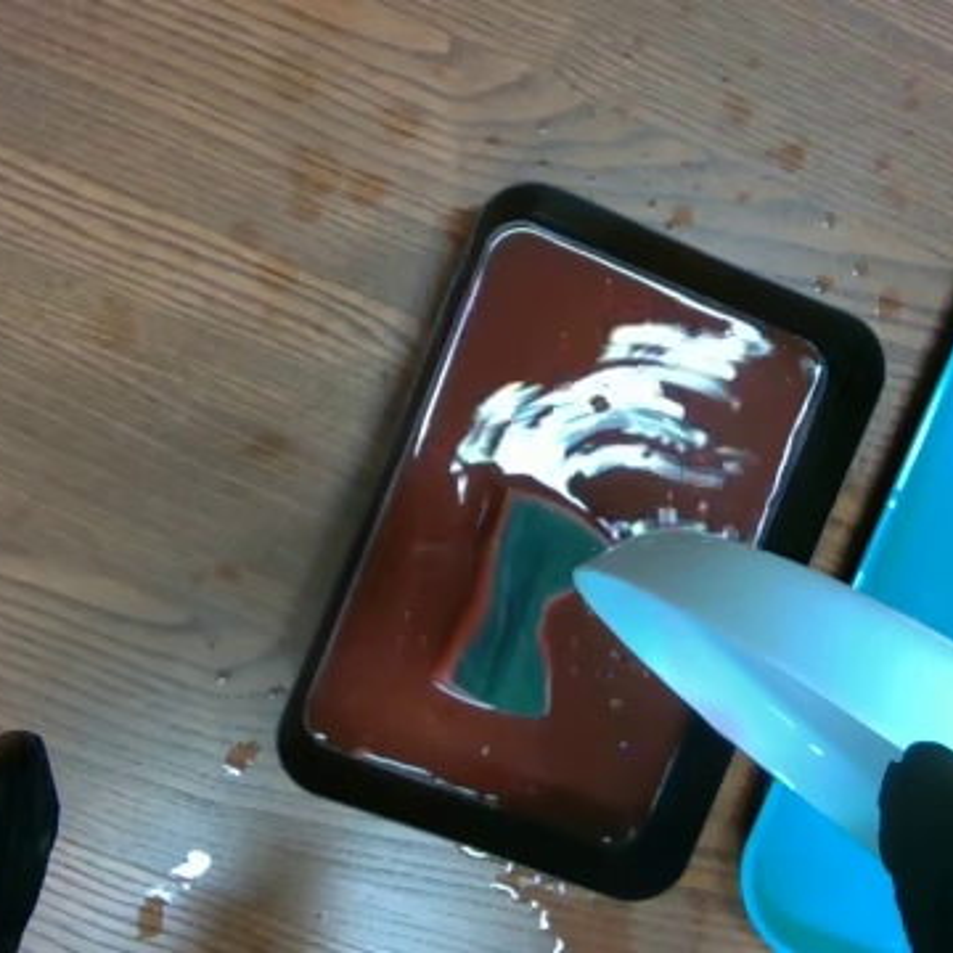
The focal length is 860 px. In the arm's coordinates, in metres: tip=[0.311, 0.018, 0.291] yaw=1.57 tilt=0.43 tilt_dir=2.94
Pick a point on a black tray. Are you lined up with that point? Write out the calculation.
Black tray: pixel (390, 530)
Spot straight below the gripper: (409, 526)
Error right in the picture: about -0.008 m
Error up in the picture: about -0.002 m
Picture right, in the arm's axes = (cos(yaw), sin(yaw)) = (cos(1.57), sin(1.57)) = (0.001, 1.000)
Picture up, in the arm's axes = (-sin(yaw), cos(yaw)) = (-1.000, 0.001)
Move = error right * picture right + error up * picture up = -0.008 * (0.001, 1.000) + (-0.002) * (-1.000, 0.001) = (0.002, -0.008) m
Goal = tip + move = (0.311, 0.018) + (0.002, -0.008) = (0.313, 0.010) m
Length of the move = sqrt(0.002^2 + (-0.008)^2) = 0.008 m
Lined up (within 0.02 m)? 0.008 < 0.02, so yes
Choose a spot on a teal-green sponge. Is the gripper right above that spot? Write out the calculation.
Teal-green sponge: pixel (525, 610)
Spot straight below the gripper: (409, 526)
Error right in the picture: about 0.054 m
Error up in the picture: about -0.038 m
Picture right, in the arm's axes = (cos(yaw), sin(yaw)) = (cos(1.57), sin(1.57)) = (0.001, 1.000)
Picture up, in the arm's axes = (-sin(yaw), cos(yaw)) = (-1.000, 0.001)
Move = error right * picture right + error up * picture up = 0.054 * (0.001, 1.000) + (-0.038) * (-1.000, 0.001) = (0.038, 0.054) m
Goal = tip + move = (0.311, 0.018) + (0.038, 0.054) = (0.349, 0.072) m
Length of the move = sqrt(0.038^2 + 0.054^2) = 0.066 m
Lined up (within 0.02 m)? 0.066 >= 0.02, so no
